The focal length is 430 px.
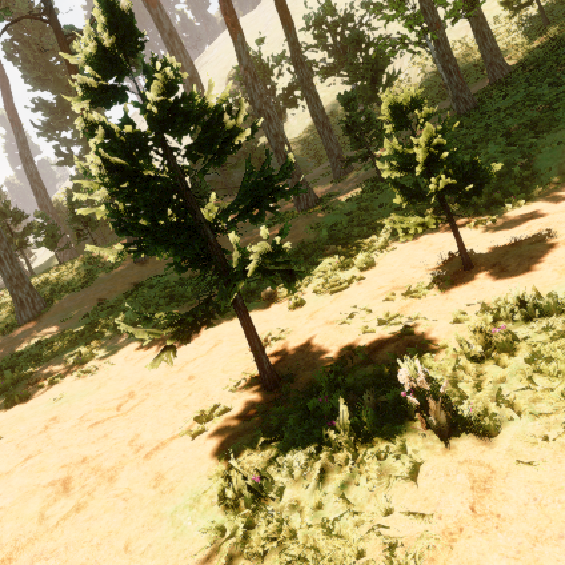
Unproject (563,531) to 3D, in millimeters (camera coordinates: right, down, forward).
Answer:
(1970, 1741, 3534)

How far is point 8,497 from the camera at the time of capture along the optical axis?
6.13 meters

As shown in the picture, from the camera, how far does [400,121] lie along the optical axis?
7.98 meters

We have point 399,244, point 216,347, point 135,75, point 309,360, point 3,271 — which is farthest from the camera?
point 135,75

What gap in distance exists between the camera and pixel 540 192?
36.9 feet

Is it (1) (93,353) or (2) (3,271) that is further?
(2) (3,271)

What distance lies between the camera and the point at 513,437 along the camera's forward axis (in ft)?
14.6

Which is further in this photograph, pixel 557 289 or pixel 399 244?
pixel 399 244

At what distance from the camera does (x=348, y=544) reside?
399 cm

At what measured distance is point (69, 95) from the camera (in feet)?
116

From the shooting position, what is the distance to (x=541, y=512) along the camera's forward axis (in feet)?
12.2

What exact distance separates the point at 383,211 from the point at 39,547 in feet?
42.7

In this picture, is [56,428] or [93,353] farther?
[93,353]

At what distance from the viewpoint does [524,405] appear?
4651mm

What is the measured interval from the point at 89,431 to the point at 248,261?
4.60 m

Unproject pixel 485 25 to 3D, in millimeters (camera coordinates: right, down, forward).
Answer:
(10256, -13142, 21662)

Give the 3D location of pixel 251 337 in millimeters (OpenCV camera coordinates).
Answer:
(-527, 835, 6831)

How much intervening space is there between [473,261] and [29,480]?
28.2 feet

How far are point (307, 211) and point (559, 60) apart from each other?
11.4m

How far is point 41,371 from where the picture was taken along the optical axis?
12475 millimetres

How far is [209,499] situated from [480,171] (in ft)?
22.6

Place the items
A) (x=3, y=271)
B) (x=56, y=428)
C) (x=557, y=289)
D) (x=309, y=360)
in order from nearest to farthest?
(x=557, y=289), (x=309, y=360), (x=56, y=428), (x=3, y=271)

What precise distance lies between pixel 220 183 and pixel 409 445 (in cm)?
2591
